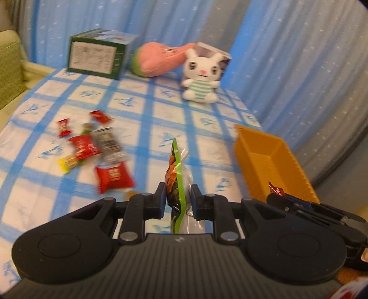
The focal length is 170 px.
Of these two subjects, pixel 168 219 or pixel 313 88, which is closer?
pixel 168 219

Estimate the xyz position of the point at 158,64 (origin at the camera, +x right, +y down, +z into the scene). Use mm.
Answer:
(-71, -279, 547)

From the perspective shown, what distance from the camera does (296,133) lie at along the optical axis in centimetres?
94.3

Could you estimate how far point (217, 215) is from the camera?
7.8cm

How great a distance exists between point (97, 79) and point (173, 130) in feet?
1.019

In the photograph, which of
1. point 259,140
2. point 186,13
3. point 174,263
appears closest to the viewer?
point 174,263

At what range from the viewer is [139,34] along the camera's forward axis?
2.409 feet

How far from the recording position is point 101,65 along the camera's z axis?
0.472 metres

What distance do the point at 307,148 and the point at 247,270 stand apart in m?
1.340

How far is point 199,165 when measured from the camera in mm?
376

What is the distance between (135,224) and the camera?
0.068 meters

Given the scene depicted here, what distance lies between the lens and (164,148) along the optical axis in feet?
1.233

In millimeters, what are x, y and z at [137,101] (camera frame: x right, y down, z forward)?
(-119, -124, 462)

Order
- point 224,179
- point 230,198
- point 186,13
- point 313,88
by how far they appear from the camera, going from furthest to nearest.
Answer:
1. point 313,88
2. point 186,13
3. point 224,179
4. point 230,198

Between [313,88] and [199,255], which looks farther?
[313,88]

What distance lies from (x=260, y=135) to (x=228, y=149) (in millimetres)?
107

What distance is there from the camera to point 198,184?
13.25 inches

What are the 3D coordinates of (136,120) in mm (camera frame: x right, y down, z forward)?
(-105, -61, 406)

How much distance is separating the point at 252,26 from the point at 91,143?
86.0 centimetres

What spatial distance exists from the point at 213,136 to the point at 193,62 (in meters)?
0.259

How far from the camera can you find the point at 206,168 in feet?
1.233

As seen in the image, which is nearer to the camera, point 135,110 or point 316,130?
point 135,110

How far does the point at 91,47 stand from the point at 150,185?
461mm
